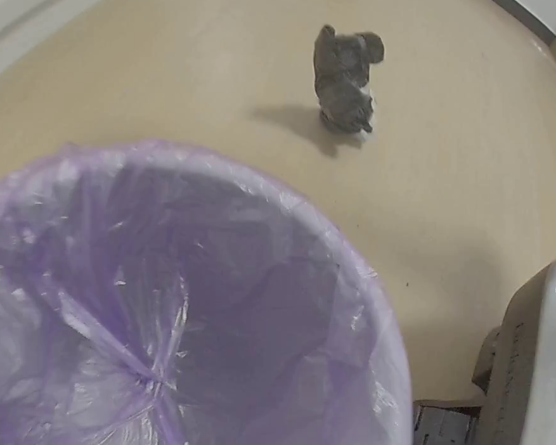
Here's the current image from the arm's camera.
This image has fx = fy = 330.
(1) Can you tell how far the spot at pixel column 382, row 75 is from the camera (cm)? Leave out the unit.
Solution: 72.7
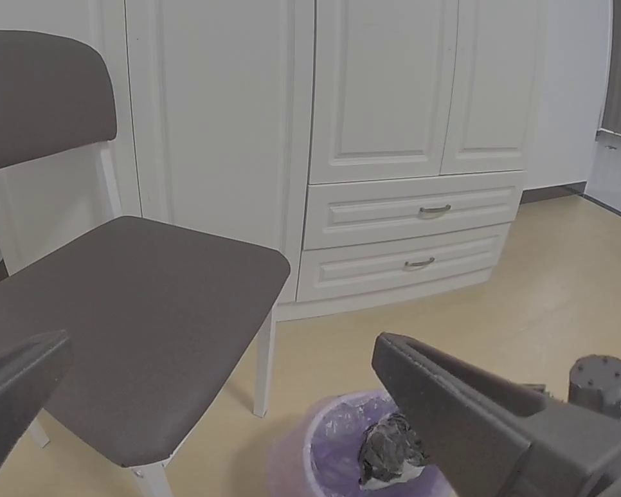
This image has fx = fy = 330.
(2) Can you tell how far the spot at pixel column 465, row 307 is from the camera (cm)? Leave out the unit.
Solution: 117.4
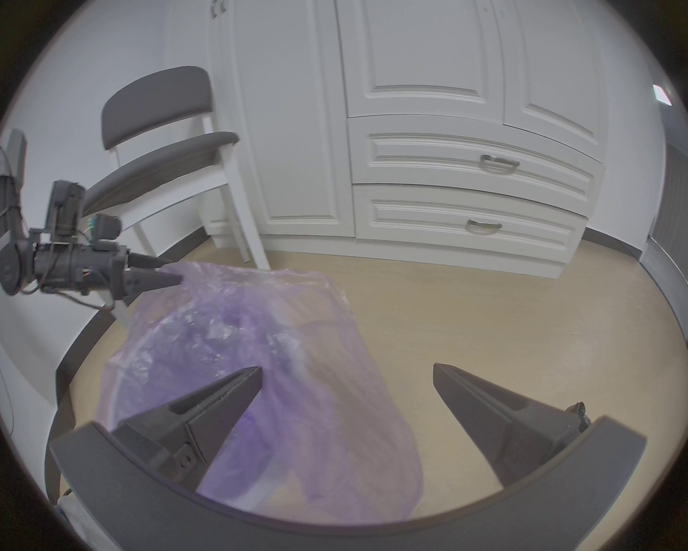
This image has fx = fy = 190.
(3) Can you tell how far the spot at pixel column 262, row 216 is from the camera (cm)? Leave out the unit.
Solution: 67.7
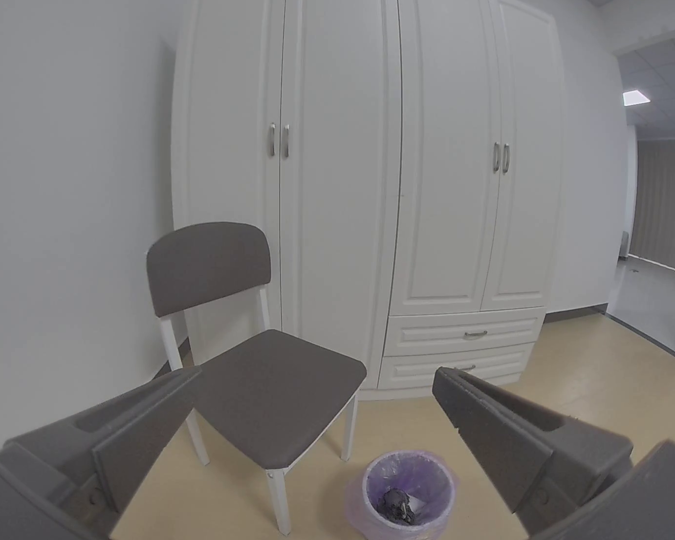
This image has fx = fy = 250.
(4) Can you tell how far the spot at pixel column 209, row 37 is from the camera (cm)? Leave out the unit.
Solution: 59.4
